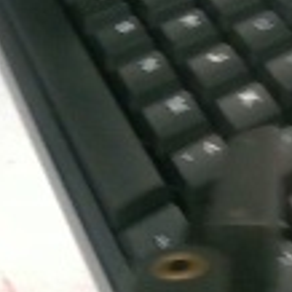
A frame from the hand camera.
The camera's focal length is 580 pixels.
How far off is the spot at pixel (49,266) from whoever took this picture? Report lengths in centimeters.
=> 17.1 cm
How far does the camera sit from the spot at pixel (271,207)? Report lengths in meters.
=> 0.079 m
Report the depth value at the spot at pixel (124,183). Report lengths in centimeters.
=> 16.0 cm
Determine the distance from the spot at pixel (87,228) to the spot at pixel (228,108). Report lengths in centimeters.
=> 5.0 cm
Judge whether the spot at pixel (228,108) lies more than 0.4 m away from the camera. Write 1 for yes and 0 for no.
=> 0
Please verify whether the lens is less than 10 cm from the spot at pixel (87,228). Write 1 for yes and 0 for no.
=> 0
